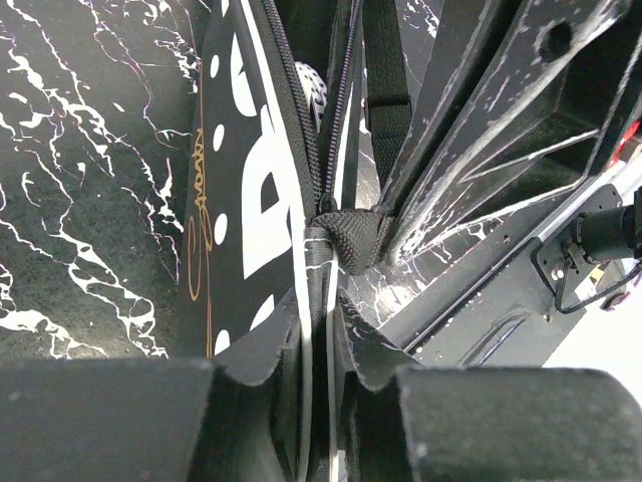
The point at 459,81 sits 114 mm from the camera.
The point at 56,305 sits 287 mm from the camera.
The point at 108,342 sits 295 mm from the camera.
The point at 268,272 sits 155 mm from the camera.
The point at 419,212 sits 126 mm from the camera.
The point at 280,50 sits 132 mm from the camera.
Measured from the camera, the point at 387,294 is 393 mm away.
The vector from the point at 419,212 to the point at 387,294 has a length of 276 mm.
